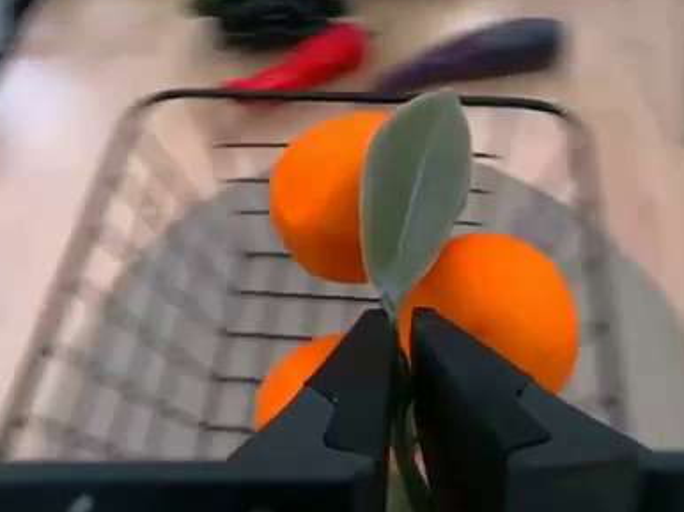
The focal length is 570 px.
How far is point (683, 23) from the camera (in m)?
0.47
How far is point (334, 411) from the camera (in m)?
0.07
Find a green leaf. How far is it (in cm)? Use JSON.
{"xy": [415, 185], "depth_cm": 10.6}
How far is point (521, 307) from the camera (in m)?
0.13
